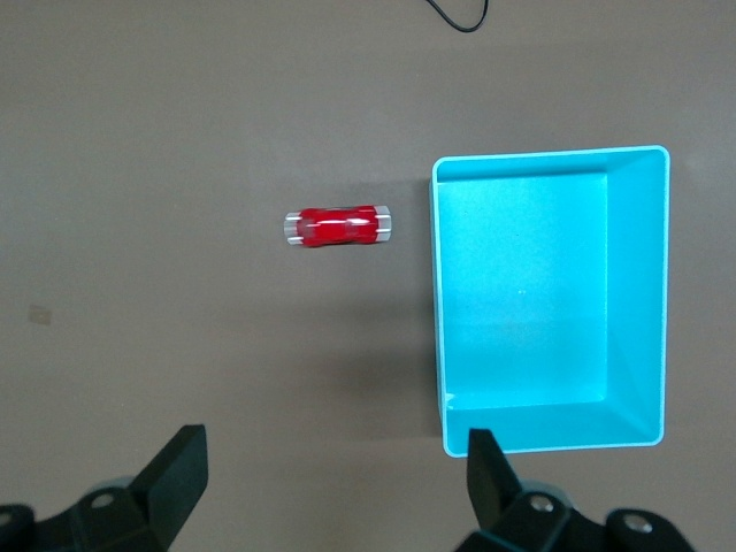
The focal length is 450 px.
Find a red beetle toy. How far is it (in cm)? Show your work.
Location: (338, 227)
Edges: (284, 229), (390, 223)
Apparent span = √((390 − 284)² + (229 − 223)²) = 106 px
Actual span ≈ 12.9 cm
Depth = focal length × actual span / apparent span = 450 × 12.9 / 106 = 54.8 cm
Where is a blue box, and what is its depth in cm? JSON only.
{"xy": [523, 299], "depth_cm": 56.5}
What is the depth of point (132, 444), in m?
0.591
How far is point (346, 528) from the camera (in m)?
0.603
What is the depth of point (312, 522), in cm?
60.2
